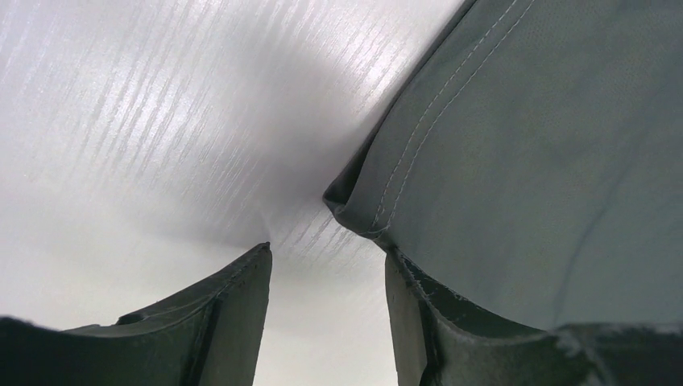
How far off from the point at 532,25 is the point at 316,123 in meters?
0.089

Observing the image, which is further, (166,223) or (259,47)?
(166,223)

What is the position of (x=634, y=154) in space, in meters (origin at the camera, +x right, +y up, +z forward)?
(0.137, 0.020, 0.163)

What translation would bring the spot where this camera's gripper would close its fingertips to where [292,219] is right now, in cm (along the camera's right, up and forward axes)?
(-1.6, 1.4, 0.2)

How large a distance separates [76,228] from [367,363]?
16.1cm

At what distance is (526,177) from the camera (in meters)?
0.158

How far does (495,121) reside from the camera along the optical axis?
0.143m

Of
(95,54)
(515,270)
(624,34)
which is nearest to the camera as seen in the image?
(95,54)

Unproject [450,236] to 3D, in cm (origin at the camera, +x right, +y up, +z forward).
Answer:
(5.0, -2.0, 16.5)

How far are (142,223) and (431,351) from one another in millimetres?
122

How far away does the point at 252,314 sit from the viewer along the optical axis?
116mm

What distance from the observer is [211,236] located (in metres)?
0.147

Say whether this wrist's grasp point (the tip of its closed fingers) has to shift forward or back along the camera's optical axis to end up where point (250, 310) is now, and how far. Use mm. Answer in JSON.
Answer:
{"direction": "back", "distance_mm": 35}

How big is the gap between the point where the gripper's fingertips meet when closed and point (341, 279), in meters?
0.028

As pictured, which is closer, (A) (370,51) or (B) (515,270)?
(A) (370,51)

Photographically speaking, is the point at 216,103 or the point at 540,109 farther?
the point at 540,109

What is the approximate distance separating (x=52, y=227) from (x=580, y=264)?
0.253 meters

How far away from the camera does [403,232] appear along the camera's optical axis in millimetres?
159

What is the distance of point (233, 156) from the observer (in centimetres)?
13.3

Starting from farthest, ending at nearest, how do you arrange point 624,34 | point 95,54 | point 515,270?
point 515,270 → point 624,34 → point 95,54

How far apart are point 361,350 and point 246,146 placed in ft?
0.437

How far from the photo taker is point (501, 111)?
142mm

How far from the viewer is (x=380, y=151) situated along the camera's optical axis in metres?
0.140

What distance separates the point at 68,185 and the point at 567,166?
0.209 m

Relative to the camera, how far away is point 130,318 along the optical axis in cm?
7.3

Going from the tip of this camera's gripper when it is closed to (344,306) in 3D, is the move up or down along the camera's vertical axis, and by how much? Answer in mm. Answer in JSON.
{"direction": "down", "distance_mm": 33}

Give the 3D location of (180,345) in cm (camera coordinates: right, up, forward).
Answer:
(-3.2, -2.8, 6.5)
